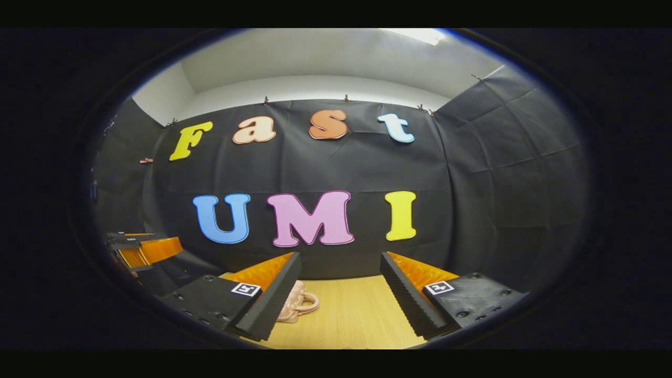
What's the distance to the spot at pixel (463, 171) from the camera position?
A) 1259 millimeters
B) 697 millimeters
B
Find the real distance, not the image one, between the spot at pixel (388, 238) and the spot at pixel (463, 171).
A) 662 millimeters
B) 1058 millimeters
A
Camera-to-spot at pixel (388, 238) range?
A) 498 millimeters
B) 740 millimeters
B
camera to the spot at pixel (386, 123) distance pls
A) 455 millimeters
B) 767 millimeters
B
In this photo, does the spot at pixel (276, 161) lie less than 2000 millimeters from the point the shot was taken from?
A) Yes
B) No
A
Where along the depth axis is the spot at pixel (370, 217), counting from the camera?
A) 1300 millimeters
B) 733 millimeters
B
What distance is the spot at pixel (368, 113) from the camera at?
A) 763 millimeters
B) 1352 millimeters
A
